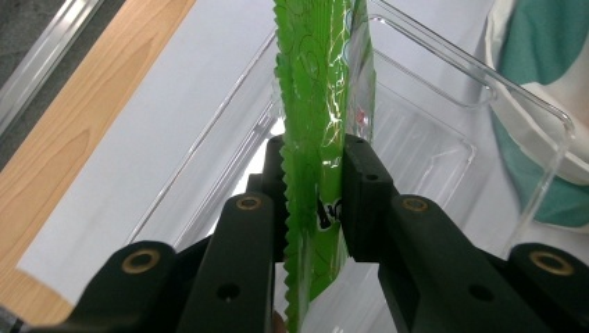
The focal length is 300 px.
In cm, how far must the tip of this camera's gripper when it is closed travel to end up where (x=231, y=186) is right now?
12.7

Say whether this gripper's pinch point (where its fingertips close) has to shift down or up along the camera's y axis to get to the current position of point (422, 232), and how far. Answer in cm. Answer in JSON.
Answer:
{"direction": "down", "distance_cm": 1.9}

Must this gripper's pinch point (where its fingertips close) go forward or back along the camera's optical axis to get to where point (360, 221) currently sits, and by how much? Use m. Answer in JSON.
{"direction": "back", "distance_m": 0.024}

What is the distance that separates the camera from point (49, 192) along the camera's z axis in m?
0.242

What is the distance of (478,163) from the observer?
22.6 cm

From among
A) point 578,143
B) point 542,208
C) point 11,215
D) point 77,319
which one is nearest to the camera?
point 77,319

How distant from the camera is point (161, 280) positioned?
2.19 inches

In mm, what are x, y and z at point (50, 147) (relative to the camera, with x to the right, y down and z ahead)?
(-201, -16, 247)

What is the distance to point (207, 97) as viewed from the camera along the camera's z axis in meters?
0.228

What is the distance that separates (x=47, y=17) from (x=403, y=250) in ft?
4.111

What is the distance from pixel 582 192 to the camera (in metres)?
0.201

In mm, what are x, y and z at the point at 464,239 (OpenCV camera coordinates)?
(36, 15, 64)

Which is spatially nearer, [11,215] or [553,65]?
[553,65]

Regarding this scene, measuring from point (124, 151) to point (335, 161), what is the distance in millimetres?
194

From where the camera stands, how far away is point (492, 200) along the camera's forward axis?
0.224 metres

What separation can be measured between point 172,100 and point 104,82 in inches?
2.90

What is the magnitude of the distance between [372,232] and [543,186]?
0.645ft

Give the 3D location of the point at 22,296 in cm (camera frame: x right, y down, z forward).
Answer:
(-21.2, 10.1, 23.4)

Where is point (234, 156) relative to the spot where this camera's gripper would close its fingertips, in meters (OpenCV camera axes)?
(-0.050, -0.003, 0.117)

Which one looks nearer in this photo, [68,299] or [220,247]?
[220,247]

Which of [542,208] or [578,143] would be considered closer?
[578,143]

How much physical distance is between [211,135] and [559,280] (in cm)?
20.8

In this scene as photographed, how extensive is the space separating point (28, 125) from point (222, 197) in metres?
1.019

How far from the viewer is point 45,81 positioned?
0.908 m

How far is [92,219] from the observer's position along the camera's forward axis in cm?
22.3

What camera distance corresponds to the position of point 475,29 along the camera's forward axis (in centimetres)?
23.5

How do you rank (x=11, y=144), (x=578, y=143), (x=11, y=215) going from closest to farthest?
(x=578, y=143) < (x=11, y=215) < (x=11, y=144)
